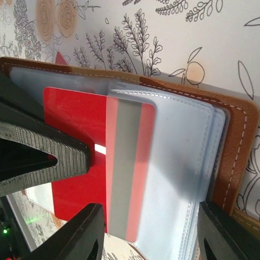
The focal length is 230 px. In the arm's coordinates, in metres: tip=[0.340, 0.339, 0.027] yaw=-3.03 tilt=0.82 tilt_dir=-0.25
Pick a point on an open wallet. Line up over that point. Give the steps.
Open wallet: pixel (239, 135)
Going straight down, the gripper lands at: (176, 203)
Offset right in the image ≈ 0.026 m
Offset up in the image ≈ 0.033 m
Image right, in the arm's axes = (cos(yaw), sin(yaw)) = (cos(-3.03), sin(-3.03)) = (-0.994, -0.111)
Image up, in the arm's axes = (-sin(yaw), cos(yaw)) = (0.111, -0.994)
Move = offset right · image right + offset up · image up = 0.026 · (-0.994, -0.111) + 0.033 · (0.111, -0.994) = (-0.022, -0.036) m
Target = tip + move = (0.340, 0.339) + (-0.022, -0.036) = (0.318, 0.303) m
Distance to move = √((-0.022)² + (-0.036)²) = 0.042 m
Already lined up (within 0.02 m)? 0.042 ≥ 0.02, so no
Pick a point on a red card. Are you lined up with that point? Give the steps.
Red card: pixel (74, 135)
Going straight down, the gripper lands at: (176, 203)
Offset right in the image ≈ -0.047 m
Offset up in the image ≈ 0.027 m
Image right, in the arm's axes = (cos(yaw), sin(yaw)) = (cos(-3.03), sin(-3.03)) = (-0.994, -0.111)
Image up, in the arm's axes = (-sin(yaw), cos(yaw)) = (0.111, -0.994)
Move = offset right · image right + offset up · image up = -0.047 · (-0.994, -0.111) + 0.027 · (0.111, -0.994) = (0.050, -0.022) m
Target = tip + move = (0.340, 0.339) + (0.050, -0.022) = (0.390, 0.317) m
Distance to move = √(0.050² + (-0.022)²) = 0.055 m
Lined up (within 0.02 m)? 0.055 ≥ 0.02, so no
